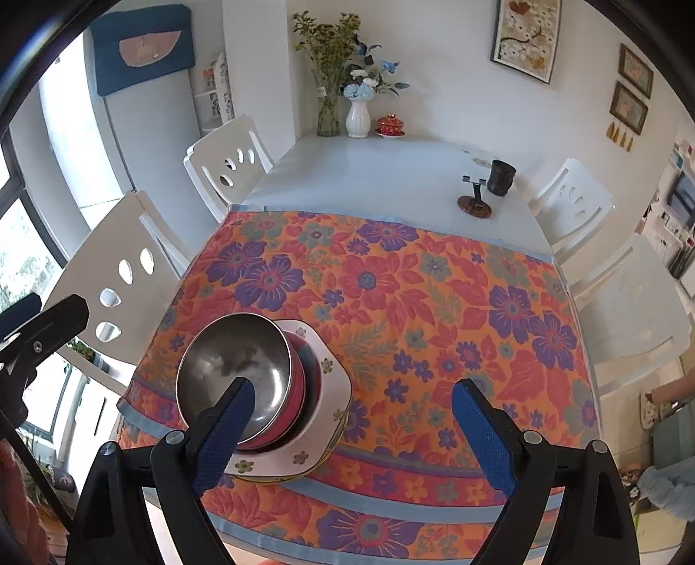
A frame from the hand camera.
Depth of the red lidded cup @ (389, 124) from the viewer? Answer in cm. 81.7 centimeters
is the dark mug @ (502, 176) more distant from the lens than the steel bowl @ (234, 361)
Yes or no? yes
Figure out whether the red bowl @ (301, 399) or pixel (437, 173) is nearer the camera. the red bowl @ (301, 399)
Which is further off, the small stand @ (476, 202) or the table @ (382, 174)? the table
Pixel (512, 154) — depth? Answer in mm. 863 millimeters
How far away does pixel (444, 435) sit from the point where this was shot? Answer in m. 0.282 meters
